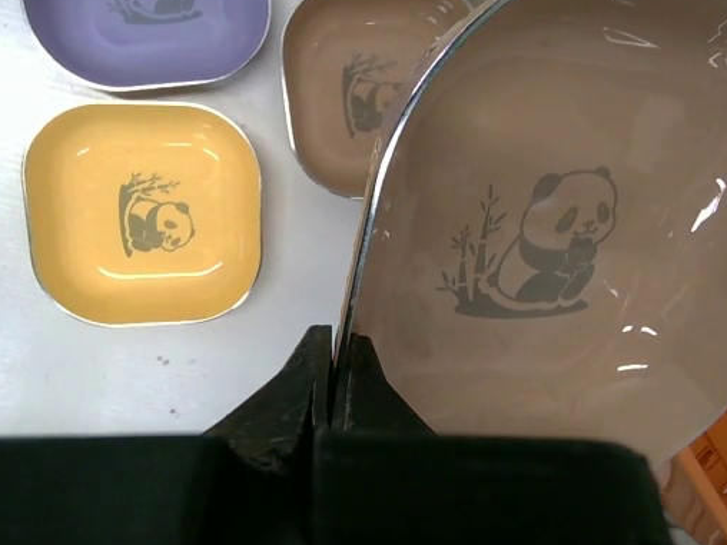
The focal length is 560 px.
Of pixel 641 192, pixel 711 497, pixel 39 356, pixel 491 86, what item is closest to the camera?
pixel 491 86

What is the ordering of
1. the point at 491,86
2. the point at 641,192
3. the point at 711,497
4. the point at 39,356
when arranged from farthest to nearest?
the point at 39,356
the point at 711,497
the point at 641,192
the point at 491,86

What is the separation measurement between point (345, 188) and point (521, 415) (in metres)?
0.263

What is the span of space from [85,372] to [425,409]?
0.317 metres

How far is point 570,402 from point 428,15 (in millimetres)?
314

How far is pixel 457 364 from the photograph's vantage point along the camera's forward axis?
174 mm

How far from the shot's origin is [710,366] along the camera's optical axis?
0.181 m

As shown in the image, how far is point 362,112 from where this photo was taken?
0.415 m

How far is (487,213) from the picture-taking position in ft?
0.531

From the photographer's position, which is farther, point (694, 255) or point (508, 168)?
point (694, 255)

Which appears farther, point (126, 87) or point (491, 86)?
point (126, 87)

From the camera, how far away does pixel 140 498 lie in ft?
0.103

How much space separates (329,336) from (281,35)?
317mm

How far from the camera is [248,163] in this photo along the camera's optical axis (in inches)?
14.92

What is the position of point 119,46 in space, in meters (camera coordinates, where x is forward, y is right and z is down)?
(0.367, -0.159, -0.148)

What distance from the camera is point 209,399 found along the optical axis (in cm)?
42.3

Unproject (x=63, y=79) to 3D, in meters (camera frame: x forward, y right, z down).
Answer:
(0.364, -0.195, -0.125)

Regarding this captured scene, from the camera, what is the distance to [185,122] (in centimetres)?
37.2

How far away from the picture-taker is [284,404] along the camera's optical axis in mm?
92

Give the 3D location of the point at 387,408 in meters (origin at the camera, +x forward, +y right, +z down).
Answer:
(0.091, 0.004, 0.022)

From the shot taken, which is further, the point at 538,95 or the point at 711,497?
the point at 711,497

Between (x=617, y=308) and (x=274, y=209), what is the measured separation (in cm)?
27.7

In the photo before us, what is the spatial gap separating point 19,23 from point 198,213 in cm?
15.9
